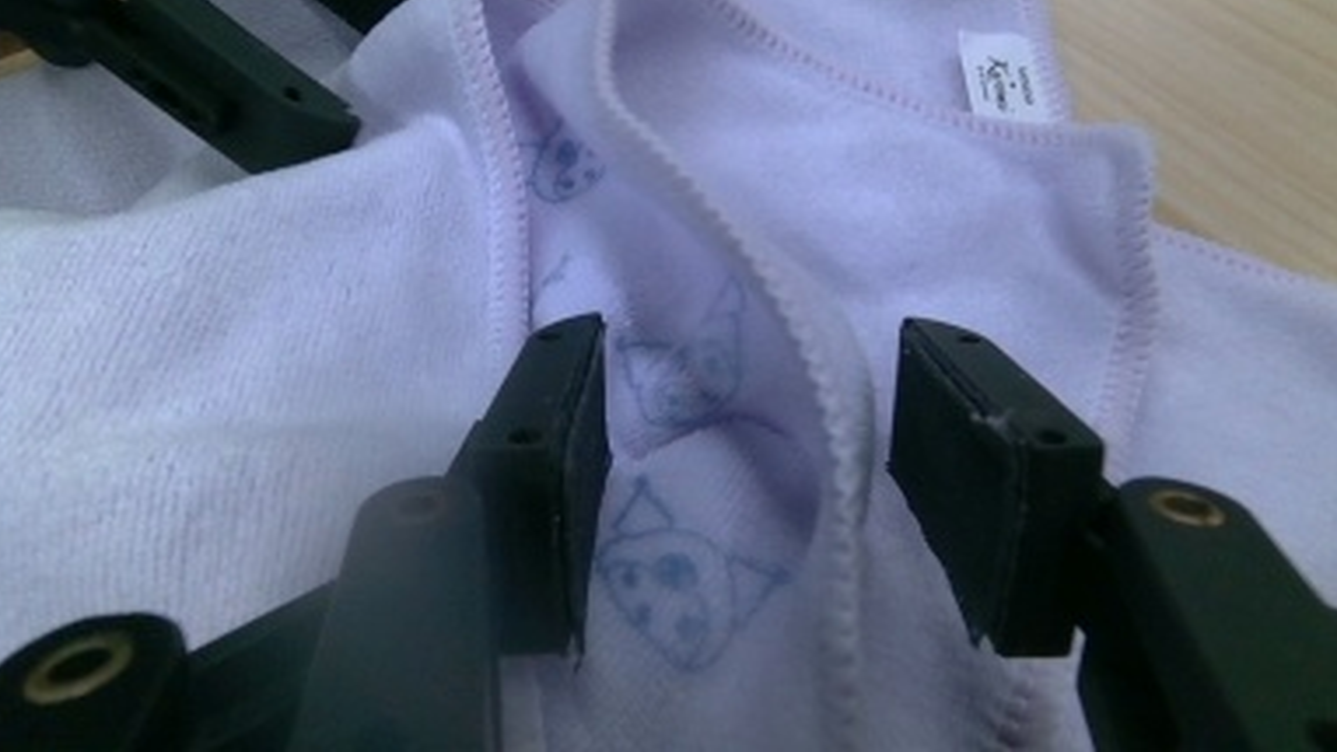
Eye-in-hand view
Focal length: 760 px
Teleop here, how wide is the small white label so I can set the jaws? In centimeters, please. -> 1.7
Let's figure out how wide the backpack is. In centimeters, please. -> not found
